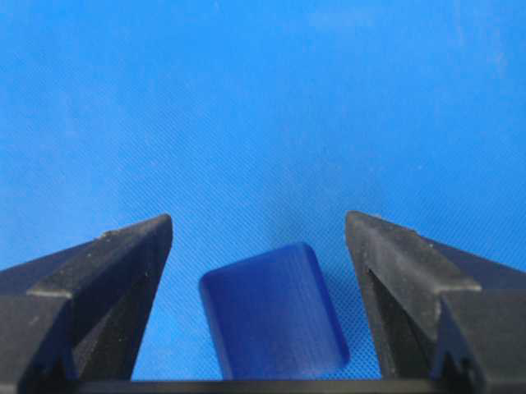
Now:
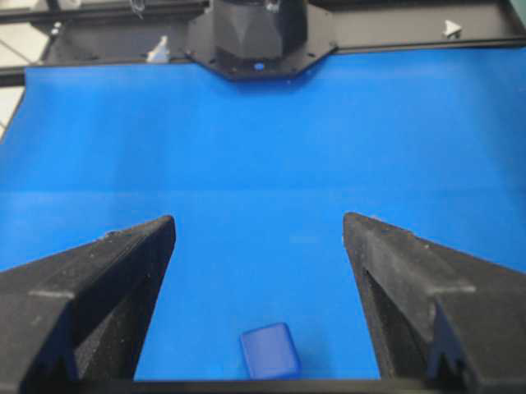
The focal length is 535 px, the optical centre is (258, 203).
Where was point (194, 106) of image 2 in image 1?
out of view
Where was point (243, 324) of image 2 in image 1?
[228, 225]
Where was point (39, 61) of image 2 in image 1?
out of view
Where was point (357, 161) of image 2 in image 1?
out of view
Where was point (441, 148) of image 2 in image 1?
out of view
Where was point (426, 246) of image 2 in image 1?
on the gripper
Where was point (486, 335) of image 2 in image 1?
on the gripper
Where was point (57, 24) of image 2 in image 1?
out of view
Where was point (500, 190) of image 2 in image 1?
out of view
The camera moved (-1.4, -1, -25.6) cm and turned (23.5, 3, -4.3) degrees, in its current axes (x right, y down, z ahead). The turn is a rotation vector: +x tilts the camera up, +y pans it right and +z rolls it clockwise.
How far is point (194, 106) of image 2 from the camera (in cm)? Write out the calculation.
In image 1: out of view, so can't triangulate
Depth by eye ≈ 64.6 cm
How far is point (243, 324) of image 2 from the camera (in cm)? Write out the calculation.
In image 1: (228, 225)
Lens distortion: small
Corrected for the turn = (228, 225) rotated by (-23.5, -3, 4.3) degrees = (184, 459)
Shift in y = 459 - 324 = 135 px
Pixels from centre = 459 - 203 = 256 px
Depth = (focal length * move down - pixels from centre * move ahead) / shift = (535 * (-1) - 256 * (-25.6)) / 135 = (-535 - (-6553.6)) / 135 = 6018.6 / 135 = 44.6 cm
